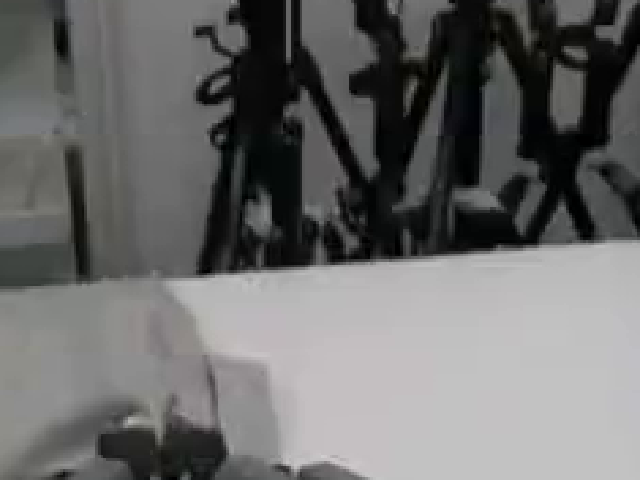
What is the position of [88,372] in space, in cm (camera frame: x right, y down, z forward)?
(-14.3, 8.1, 54.0)

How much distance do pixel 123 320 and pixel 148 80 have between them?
959 millimetres

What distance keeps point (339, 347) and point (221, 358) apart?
0.244 feet

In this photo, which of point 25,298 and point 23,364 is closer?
point 23,364

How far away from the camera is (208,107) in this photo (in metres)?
1.528

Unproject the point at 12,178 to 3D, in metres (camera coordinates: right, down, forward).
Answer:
(-0.424, -0.085, 1.195)

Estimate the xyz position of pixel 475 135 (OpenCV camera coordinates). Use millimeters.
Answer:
(200, -140, 1278)

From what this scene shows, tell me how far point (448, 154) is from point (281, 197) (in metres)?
0.256

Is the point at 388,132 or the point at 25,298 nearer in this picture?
the point at 25,298

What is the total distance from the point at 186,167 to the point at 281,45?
0.555 m

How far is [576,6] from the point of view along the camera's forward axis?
1613 millimetres

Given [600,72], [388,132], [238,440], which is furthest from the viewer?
[600,72]

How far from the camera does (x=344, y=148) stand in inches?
48.90

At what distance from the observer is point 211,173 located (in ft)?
5.081

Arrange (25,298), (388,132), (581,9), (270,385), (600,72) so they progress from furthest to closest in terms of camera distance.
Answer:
(581,9), (600,72), (388,132), (25,298), (270,385)

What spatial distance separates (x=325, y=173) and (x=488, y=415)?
98.5cm

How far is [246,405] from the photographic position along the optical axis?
1.639 feet

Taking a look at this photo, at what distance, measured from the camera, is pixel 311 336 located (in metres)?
0.592

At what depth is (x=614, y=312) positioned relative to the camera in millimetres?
627

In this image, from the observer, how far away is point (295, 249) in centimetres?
113.1

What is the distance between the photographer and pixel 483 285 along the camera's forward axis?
0.672 meters

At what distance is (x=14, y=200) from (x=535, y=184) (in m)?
0.869

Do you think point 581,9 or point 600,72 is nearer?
point 600,72
